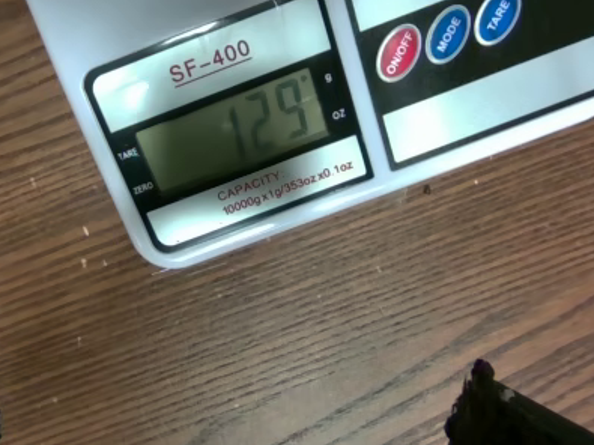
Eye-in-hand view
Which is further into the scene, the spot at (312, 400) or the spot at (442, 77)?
spot at (312, 400)
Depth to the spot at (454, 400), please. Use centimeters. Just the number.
18.3
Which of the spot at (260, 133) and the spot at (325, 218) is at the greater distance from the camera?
spot at (325, 218)
